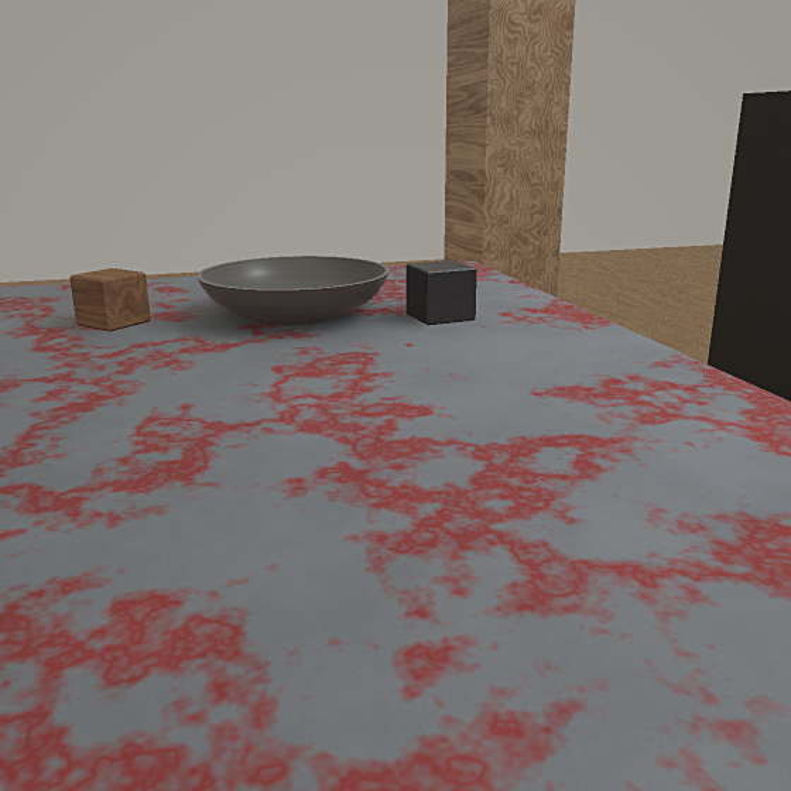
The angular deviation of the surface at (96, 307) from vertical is 0°.
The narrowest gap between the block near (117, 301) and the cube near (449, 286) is 7.2 in.
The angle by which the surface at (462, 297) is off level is 90°.
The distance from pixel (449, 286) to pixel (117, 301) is 8.9 in.
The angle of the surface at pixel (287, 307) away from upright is 40°.
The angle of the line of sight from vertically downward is 71°.
